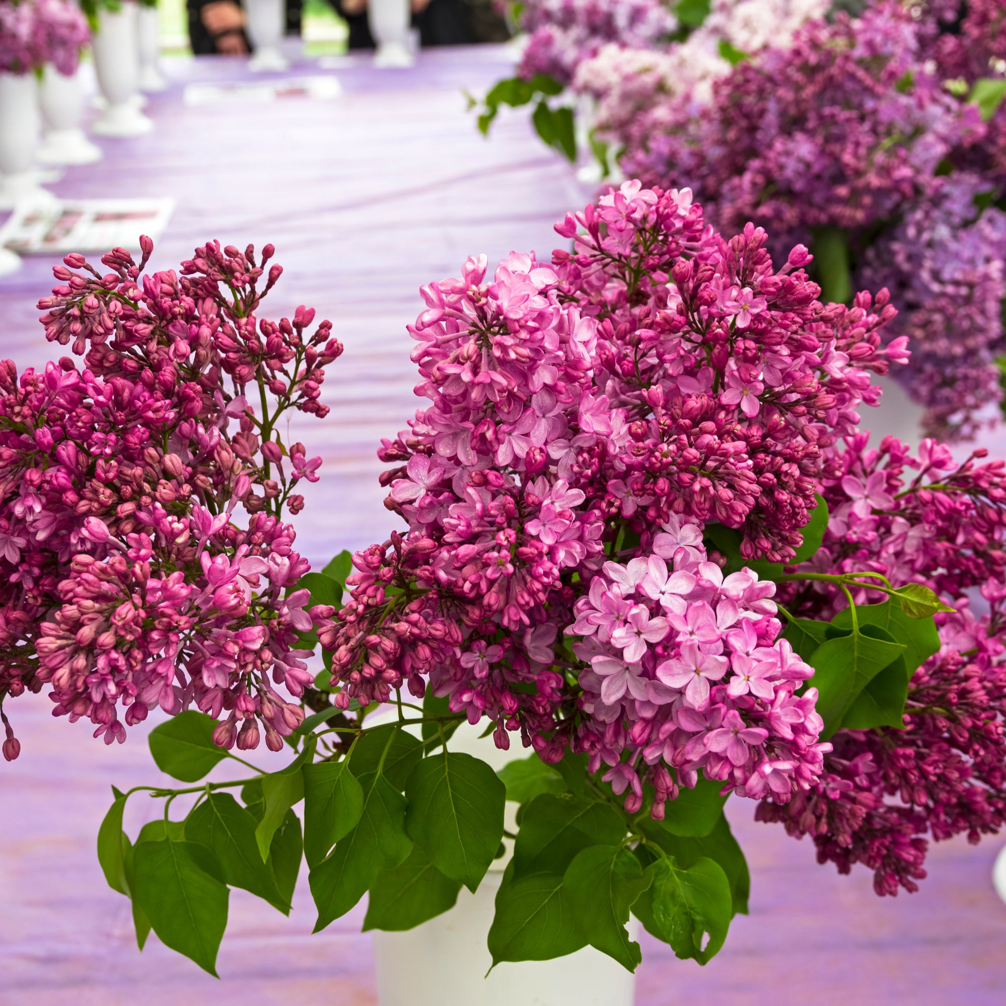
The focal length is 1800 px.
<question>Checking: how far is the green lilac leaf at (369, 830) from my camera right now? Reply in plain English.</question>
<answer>From the lens, the green lilac leaf at (369, 830) is about 676 millimeters away.</answer>
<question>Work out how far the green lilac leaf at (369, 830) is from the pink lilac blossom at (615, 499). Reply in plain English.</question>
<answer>From the green lilac leaf at (369, 830) to the pink lilac blossom at (615, 499) it is 156 millimeters.</answer>
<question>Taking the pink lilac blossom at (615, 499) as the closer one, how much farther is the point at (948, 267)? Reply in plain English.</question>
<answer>Along the optical axis, the point at (948, 267) is offset behind the pink lilac blossom at (615, 499) by 324 millimeters.</answer>
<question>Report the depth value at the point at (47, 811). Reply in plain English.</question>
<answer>The distance from the camera to the point at (47, 811) is 916 millimeters.</answer>
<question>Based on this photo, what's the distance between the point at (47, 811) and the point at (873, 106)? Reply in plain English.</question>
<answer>The point at (47, 811) and the point at (873, 106) are 570 millimeters apart.</answer>
